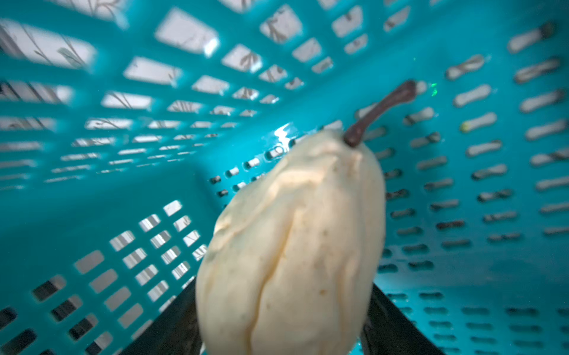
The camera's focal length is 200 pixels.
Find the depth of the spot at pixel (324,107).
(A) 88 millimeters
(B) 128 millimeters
A
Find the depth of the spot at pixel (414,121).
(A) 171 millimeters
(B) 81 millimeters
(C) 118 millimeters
B
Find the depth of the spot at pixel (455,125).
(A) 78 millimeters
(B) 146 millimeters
A
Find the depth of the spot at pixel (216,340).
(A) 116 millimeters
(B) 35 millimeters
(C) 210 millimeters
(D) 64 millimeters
D
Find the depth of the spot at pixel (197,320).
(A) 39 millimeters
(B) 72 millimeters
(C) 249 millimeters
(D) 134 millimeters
B
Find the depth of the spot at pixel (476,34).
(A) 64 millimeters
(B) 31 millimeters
A
